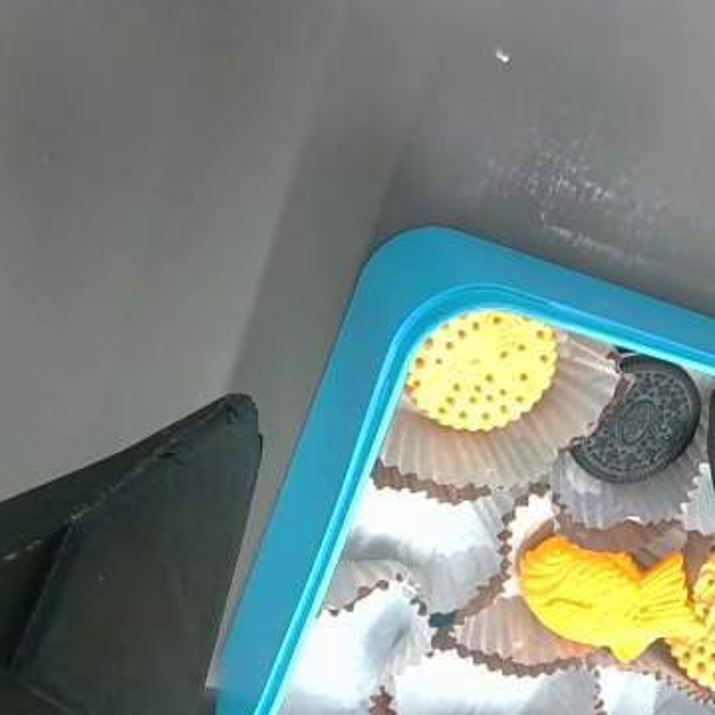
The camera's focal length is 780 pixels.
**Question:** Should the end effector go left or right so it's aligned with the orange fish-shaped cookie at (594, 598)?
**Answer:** Right.

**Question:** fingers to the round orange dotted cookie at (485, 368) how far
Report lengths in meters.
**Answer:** 0.081m.

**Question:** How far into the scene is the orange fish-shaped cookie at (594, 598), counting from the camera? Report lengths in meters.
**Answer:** 0.255m.

